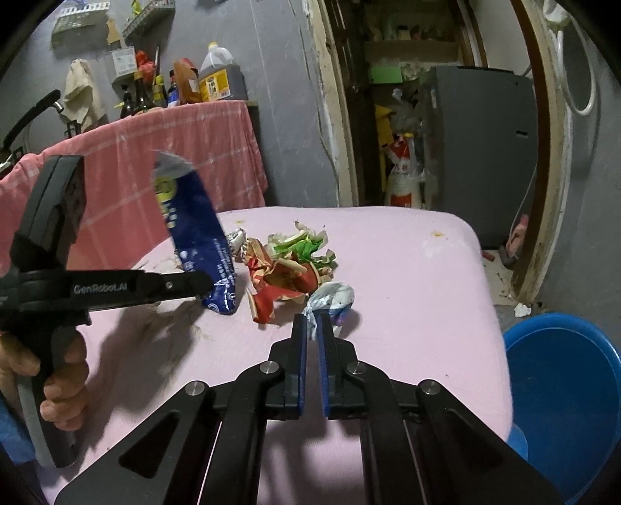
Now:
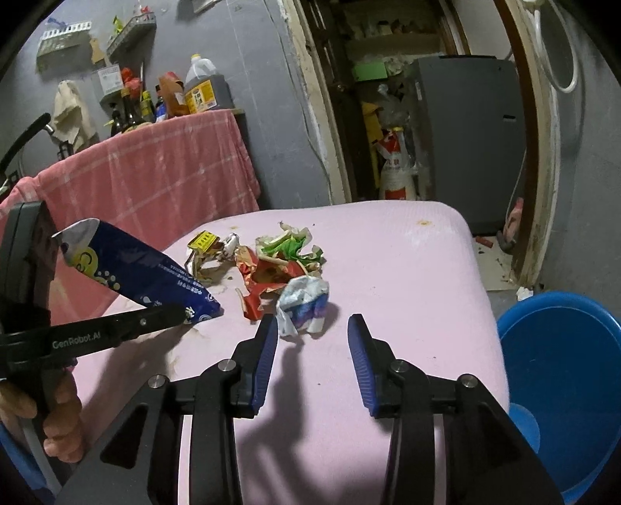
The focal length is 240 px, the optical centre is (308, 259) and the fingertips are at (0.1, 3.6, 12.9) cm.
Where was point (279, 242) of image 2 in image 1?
[293, 241]
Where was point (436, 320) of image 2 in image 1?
[449, 336]
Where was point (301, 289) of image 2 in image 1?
[330, 295]
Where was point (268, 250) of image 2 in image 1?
[281, 249]
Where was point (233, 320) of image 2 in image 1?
[239, 322]
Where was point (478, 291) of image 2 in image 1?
[488, 308]
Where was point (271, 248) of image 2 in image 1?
[285, 248]
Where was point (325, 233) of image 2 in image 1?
[338, 236]
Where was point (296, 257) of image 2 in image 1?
[310, 259]
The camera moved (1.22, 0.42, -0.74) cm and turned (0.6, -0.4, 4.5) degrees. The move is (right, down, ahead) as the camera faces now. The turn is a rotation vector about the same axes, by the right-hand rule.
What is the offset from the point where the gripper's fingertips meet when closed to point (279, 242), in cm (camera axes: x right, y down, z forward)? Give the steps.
In image 1: (293, 241)
Lens distortion: small
Without the rotation = (293, 241) rotated by (-0.6, 0.4, -4.5) degrees = (293, 245)
Disparity in x = 293 - 279 = 14 px
Pixels from centre = 293 - 308 = -15 px
Depth = (focal length · move right - pixels from centre · move ahead) / disparity = (240 · 1.22 - (-15) · (-0.74)) / 14 = (292.8 - 11.1) / 14 = 281.7 / 14 = 20.1 cm
Right of the camera = (x - centre x) · depth / focal length = (279 - 308) · 20.1 / 240 = -2.4 cm
Down from the camera = (y - centre y) · depth / focal length = (242 - 259) · 20.1 / 240 = -1.4 cm
Offset = (right, down, depth) - fingertips = (-2.4, -1.4, 20.1) - (0.1, 3.6, 12.9) = (-2.5, -5.0, 7.2) cm
Between the fingers? no
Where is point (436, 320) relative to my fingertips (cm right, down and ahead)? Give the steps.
In image 1: (449, 336)
Lens distortion: too large to triangulate
Depth by eye ≈ 13.1 cm
Right of the camera ≈ 8.0 cm
Down from the camera ≈ 3.8 cm
Offset = (right, down, depth) - fingertips = (8.0, 3.8, 13.1) - (0.1, 3.6, 12.9) = (7.9, 0.2, 0.2) cm
Between the fingers? no
